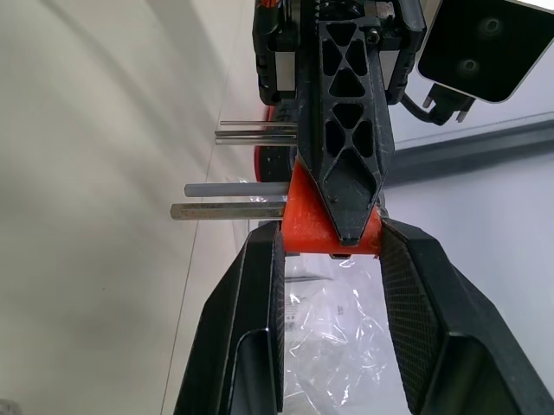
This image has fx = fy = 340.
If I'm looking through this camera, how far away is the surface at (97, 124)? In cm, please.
21.3 cm
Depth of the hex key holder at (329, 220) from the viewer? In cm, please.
9.4 cm
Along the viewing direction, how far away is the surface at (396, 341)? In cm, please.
7.7 cm
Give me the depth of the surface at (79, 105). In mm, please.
202 mm
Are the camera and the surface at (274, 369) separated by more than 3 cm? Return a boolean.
true
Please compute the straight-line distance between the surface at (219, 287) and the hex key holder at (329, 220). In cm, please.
3.7 cm
